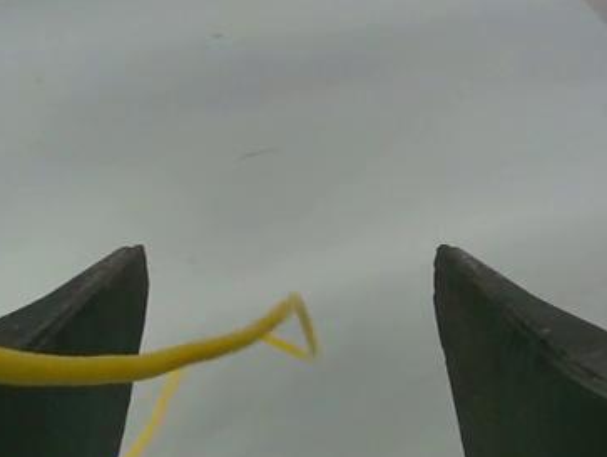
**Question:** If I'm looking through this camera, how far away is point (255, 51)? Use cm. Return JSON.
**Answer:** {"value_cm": 56.5}

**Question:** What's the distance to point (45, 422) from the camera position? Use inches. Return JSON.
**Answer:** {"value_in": 3.7}

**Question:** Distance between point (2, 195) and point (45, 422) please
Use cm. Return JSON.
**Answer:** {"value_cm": 40.5}

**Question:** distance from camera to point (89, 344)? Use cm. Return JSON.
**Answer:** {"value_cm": 11.2}

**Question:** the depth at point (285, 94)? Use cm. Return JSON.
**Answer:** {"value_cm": 53.6}

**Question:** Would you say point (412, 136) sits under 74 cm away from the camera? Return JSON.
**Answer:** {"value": true}

